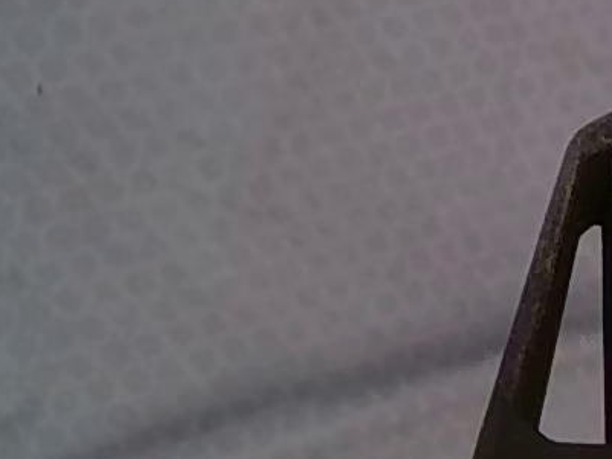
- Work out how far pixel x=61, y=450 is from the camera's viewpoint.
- roughly 255 millimeters
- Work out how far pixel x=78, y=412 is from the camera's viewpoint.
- roughly 254 millimeters
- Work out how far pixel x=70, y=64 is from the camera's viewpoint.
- roughly 243 millimeters
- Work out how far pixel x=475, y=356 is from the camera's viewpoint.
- roughly 267 millimeters
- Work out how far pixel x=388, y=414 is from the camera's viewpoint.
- roughly 266 millimeters
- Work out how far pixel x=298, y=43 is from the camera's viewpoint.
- roughly 247 millimeters
